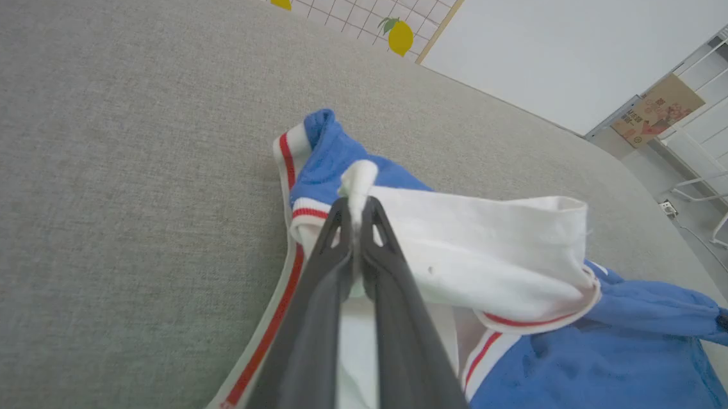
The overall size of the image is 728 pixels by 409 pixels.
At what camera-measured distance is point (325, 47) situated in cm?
30.3

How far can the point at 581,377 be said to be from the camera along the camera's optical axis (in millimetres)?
205

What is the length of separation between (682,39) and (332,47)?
1563mm

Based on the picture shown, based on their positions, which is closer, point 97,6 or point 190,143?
point 190,143

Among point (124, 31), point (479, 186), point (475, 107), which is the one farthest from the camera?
point (475, 107)

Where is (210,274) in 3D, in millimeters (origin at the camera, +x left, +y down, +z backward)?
(70, 32, -141)

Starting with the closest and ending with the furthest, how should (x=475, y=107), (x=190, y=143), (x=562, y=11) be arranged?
(x=190, y=143) < (x=475, y=107) < (x=562, y=11)

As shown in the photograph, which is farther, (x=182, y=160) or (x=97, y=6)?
(x=97, y=6)

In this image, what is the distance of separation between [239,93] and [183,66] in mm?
39

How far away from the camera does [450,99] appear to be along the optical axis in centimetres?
37.2

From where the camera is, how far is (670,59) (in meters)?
1.224

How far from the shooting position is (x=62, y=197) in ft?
0.418

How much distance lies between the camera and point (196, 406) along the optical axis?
0.118 metres

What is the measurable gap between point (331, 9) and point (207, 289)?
799mm

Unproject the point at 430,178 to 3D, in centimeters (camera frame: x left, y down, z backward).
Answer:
(-5.3, -2.1, -25.6)

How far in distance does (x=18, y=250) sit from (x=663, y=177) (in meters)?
3.136

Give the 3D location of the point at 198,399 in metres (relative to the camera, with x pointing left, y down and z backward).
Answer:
(0.063, 0.075, -0.119)

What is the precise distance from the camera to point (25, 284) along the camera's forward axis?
0.108 m

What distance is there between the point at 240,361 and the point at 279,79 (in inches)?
7.62

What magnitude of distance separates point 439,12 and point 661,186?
2.191m

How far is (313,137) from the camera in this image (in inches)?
7.23

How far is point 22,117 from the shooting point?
135 mm

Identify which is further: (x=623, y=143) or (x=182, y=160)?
(x=623, y=143)
